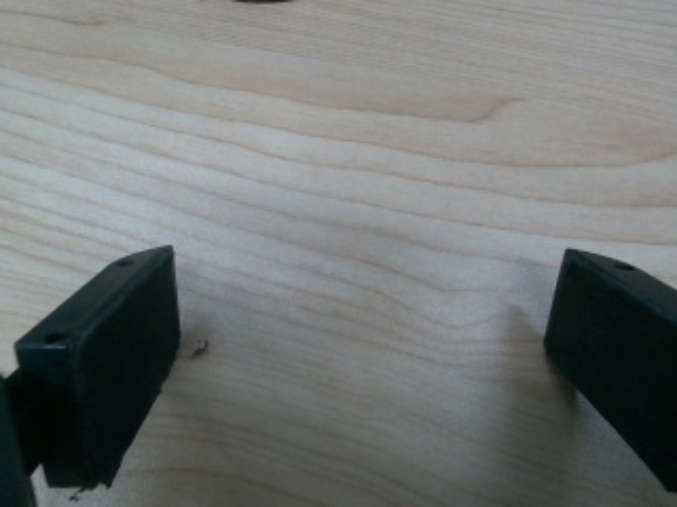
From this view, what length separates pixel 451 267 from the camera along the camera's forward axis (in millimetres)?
112

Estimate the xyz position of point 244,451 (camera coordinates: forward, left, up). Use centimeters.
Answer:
(9.2, 1.9, -4.0)

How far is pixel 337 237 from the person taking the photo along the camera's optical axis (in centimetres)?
11.5

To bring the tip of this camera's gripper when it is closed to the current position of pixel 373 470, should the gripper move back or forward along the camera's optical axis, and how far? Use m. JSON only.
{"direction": "back", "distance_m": 0.022}

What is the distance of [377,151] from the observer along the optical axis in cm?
12.8

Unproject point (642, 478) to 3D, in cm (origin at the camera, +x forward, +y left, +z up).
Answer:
(9.2, -5.9, -4.4)

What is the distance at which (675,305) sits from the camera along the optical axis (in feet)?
0.23

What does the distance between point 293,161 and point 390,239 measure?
0.04 meters

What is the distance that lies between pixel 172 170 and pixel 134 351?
0.07 meters

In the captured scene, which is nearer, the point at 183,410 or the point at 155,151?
the point at 183,410

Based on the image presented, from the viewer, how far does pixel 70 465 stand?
6.0 cm

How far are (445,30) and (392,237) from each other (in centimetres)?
8.1

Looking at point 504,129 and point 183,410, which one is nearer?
point 183,410

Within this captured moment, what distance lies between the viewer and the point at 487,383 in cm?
10.0

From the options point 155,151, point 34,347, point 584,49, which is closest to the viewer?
point 34,347

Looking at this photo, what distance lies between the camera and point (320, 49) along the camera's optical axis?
0.15 m

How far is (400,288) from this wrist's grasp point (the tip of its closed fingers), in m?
0.01

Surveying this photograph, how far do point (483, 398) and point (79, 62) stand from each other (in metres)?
0.15

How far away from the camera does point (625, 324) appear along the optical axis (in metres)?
0.07

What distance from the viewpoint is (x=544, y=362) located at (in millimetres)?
102

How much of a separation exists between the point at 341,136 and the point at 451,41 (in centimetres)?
5.4

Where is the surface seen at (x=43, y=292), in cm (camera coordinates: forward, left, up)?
(10.6, 7.0, -0.9)

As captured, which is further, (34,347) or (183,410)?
(183,410)

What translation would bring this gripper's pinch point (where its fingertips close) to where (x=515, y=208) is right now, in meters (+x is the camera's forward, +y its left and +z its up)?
(0.008, -0.042, 0.018)

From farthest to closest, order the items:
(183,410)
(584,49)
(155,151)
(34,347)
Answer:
1. (584,49)
2. (155,151)
3. (183,410)
4. (34,347)

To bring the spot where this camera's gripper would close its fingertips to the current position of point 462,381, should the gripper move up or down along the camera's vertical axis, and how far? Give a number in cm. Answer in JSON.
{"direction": "down", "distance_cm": 2.1}

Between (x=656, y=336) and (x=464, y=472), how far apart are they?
4.5 cm
